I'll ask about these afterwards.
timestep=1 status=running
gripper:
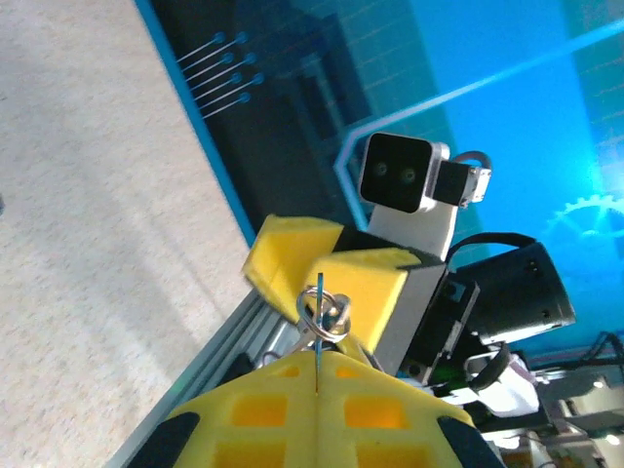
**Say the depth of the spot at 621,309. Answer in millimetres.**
658 mm

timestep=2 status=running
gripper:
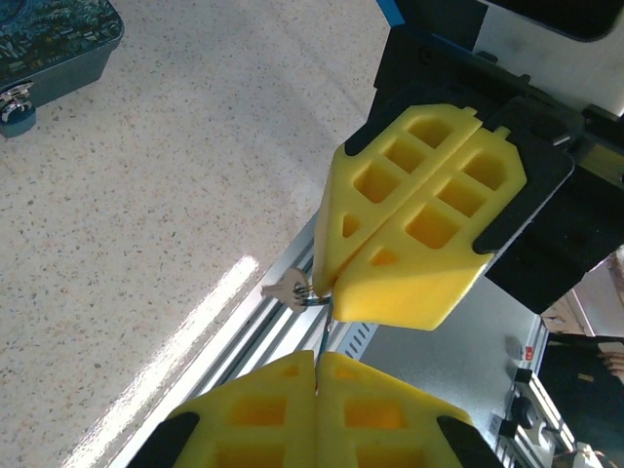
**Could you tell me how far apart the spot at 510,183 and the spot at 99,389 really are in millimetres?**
331 mm

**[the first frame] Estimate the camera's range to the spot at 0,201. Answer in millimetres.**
319 mm

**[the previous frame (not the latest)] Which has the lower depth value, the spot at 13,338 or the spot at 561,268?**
the spot at 13,338

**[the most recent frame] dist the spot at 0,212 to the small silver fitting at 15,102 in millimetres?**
81 mm

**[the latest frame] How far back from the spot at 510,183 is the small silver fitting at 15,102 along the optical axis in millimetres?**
154 mm

